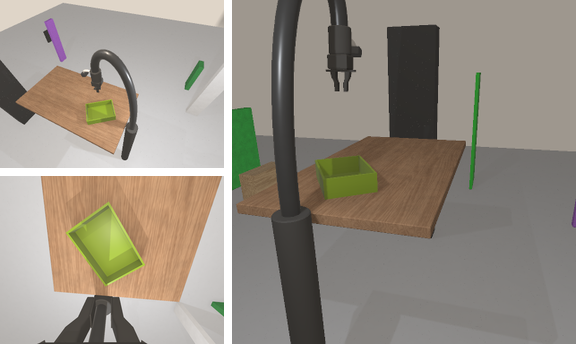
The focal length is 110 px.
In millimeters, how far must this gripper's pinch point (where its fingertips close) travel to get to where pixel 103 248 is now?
284

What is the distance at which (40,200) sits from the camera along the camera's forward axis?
1157 millimetres

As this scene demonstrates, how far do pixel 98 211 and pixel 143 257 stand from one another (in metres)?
0.224

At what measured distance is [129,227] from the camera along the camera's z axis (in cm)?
36.5

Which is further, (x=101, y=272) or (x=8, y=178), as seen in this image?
(x=8, y=178)

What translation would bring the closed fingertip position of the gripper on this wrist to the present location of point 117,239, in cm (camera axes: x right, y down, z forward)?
(2.9, -11.9, 25.7)

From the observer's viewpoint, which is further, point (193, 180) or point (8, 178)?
point (8, 178)

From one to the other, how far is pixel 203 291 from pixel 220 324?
0.698 meters

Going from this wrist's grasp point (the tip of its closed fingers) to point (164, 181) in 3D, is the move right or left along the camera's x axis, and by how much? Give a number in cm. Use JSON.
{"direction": "right", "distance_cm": 16.5}

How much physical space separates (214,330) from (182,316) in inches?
33.30

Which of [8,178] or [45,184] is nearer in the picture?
[45,184]

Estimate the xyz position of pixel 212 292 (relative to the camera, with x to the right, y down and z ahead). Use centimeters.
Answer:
(137.2, 44.5, 145.6)

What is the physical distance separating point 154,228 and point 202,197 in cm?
16.4

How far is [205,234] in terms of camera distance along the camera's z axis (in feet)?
3.988

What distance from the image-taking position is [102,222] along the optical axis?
0.360 metres

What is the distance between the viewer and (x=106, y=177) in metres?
0.322

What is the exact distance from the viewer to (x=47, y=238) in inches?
50.67

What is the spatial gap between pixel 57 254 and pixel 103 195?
266mm

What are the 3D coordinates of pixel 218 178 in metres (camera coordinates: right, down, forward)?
(0.312, -0.239, 0.314)

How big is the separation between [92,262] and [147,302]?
1.435m

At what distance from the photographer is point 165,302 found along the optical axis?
1527mm

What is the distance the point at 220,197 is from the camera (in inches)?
43.23

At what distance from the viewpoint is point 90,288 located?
44.8 centimetres

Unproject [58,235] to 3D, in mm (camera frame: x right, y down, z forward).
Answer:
(-191, -87, 382)
